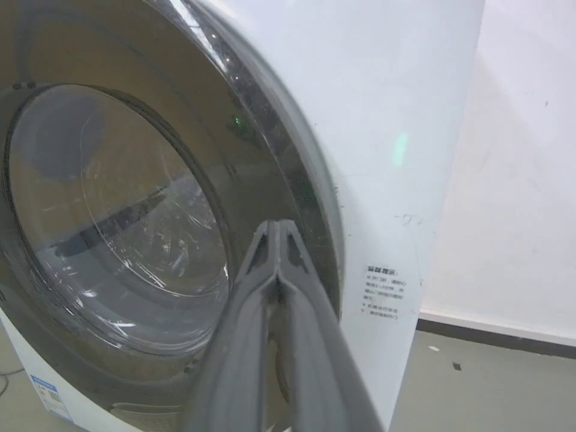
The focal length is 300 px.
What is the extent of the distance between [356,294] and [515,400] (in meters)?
0.701

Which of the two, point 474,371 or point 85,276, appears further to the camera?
point 474,371

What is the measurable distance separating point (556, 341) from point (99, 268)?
103.6 cm

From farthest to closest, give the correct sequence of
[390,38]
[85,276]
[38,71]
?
[85,276] > [38,71] > [390,38]

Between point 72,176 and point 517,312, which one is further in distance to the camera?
point 517,312

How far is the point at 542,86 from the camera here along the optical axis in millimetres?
571

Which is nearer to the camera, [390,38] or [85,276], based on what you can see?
[390,38]

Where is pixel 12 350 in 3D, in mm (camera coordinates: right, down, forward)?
(-747, 366, 730)

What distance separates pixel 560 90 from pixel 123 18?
74.6cm

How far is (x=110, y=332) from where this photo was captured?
366mm

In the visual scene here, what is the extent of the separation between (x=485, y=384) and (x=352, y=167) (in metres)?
0.768

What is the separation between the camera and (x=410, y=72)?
18.4cm

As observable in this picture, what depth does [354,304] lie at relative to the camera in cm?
25.5

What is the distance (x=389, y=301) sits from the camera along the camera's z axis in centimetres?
24.6

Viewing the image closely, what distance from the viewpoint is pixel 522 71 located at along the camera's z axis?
0.570 metres

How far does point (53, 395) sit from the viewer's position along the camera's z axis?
50.5 centimetres

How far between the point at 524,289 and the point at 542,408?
25.9cm

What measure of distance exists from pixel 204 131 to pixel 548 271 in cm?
85.5

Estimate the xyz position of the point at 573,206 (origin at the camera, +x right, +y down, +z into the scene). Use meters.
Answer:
(0.612, -0.020, 0.640)

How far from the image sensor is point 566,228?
0.659 metres

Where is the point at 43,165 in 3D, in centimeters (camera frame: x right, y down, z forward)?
(-29.1, -6.0, 32.8)

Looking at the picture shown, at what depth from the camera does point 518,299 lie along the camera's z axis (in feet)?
2.432

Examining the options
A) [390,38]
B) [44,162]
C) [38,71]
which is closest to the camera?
[390,38]
